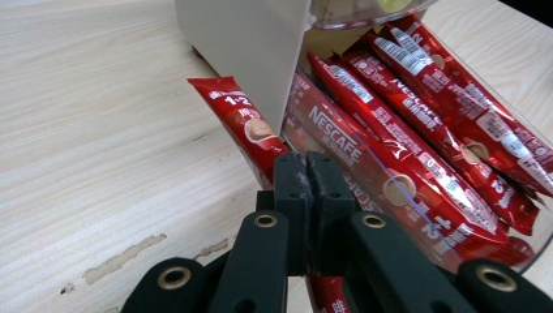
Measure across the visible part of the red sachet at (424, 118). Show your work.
Actual span: about 15.1 cm
Edges: (352, 47), (532, 225)
Span in the image = sqrt((532 - 352)^2 + (225 - 47)^2) = 253 px
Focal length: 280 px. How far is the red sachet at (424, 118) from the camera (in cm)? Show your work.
Distance = focal length * actual span / span in the image = 280 * 15.1 / 253 = 16.7 cm
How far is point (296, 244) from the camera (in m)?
0.080
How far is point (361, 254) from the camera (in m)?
0.063
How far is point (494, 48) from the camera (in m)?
0.379
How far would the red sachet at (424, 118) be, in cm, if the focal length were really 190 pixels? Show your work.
Distance = focal length * actual span / span in the image = 190 * 15.1 / 253 = 11.3 cm
